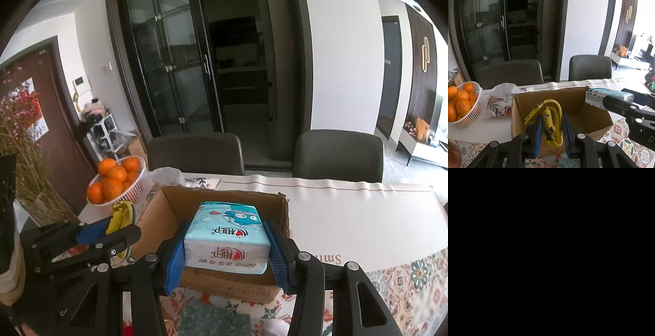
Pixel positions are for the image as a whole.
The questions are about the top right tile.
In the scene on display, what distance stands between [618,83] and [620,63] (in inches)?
81.40

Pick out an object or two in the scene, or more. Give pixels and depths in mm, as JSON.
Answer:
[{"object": "yellow banana-shaped toy", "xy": [549, 125], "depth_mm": 98}, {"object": "open cardboard box", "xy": [580, 110], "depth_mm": 367}]

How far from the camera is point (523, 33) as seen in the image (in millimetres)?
2668

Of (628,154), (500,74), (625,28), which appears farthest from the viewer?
(625,28)

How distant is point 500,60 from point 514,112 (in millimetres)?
1336

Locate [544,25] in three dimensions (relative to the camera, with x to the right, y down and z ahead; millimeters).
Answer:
(-99, -828, 1251)

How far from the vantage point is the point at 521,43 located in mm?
2839

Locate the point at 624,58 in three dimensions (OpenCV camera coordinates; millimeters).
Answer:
(1839, -695, 2035)

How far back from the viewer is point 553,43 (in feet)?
4.77

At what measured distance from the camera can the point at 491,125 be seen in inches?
12.87

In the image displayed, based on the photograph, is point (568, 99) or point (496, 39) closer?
point (568, 99)

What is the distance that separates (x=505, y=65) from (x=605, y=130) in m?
0.50

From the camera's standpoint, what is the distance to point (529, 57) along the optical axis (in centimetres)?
236.1

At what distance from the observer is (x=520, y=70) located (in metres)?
0.50

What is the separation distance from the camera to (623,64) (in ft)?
7.02

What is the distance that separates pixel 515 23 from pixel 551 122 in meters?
3.26

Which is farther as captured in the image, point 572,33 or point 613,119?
point 572,33

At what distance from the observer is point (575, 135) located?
77 millimetres
